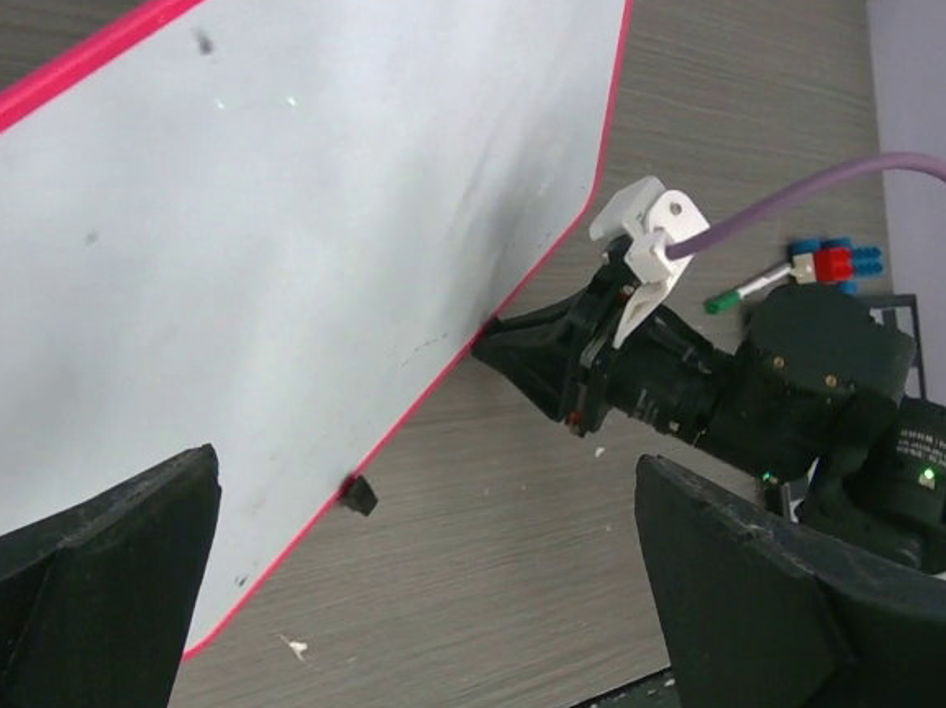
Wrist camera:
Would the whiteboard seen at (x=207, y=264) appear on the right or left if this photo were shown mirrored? right
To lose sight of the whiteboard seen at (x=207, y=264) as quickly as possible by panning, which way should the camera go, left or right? right
